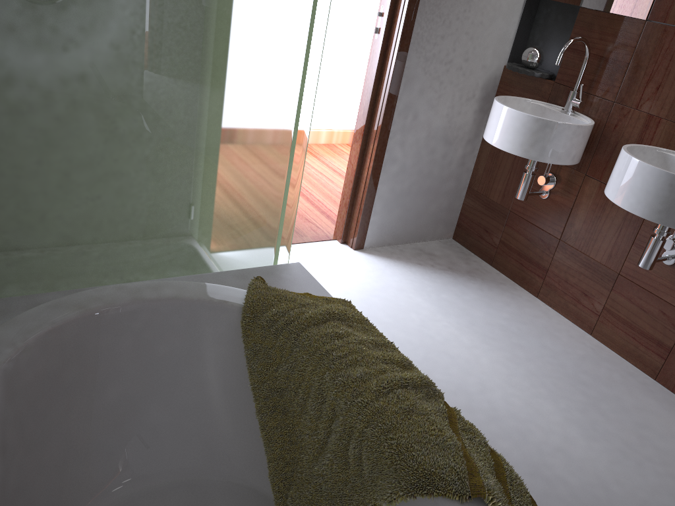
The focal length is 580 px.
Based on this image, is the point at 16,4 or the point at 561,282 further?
the point at 561,282

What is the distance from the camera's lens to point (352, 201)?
2861 millimetres

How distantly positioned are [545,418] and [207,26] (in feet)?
5.40

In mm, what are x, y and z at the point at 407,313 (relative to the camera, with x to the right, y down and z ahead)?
(297, 258, 2473)

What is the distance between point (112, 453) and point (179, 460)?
0.54 ft

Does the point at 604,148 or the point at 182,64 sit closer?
the point at 182,64

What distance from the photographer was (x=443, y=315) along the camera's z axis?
2517 mm

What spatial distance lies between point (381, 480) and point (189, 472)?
0.59 meters

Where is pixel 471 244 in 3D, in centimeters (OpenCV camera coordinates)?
(72, -5, 315)

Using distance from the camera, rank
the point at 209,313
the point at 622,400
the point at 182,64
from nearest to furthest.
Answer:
the point at 182,64 < the point at 209,313 < the point at 622,400

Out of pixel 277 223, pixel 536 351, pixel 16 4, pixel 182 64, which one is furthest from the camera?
pixel 536 351

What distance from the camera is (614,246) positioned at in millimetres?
2451

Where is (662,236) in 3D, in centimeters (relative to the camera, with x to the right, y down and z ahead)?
(117, -6, 212)

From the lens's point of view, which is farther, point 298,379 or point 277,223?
point 277,223

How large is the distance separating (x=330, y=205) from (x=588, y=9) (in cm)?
161

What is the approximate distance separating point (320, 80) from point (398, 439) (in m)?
3.47

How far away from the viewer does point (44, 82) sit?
1.19m

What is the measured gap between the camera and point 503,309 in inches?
104

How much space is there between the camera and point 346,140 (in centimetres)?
451

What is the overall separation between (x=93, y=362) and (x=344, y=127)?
135 inches

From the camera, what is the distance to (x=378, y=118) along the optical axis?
264 cm

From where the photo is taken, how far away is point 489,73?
282cm

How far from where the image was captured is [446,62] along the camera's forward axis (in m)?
2.65
